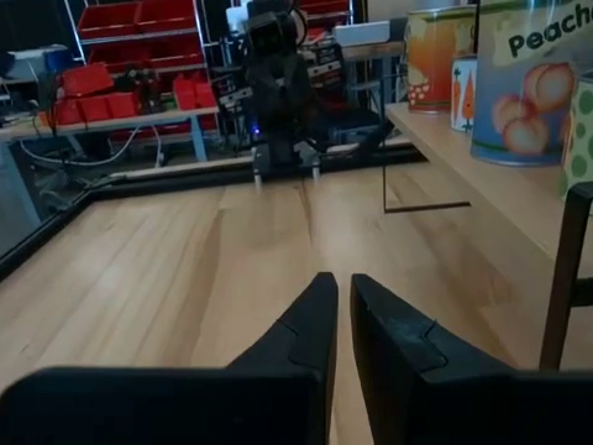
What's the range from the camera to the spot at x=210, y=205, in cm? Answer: Roughly 67.8 cm.
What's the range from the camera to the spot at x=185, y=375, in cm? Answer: Roughly 3.5 cm.
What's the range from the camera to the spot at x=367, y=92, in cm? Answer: Roughly 274.1 cm.
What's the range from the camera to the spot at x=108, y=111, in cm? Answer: Roughly 240.2 cm.
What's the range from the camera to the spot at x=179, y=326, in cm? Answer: Roughly 38.6 cm.
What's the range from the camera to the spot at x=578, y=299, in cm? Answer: Roughly 14.3 cm.
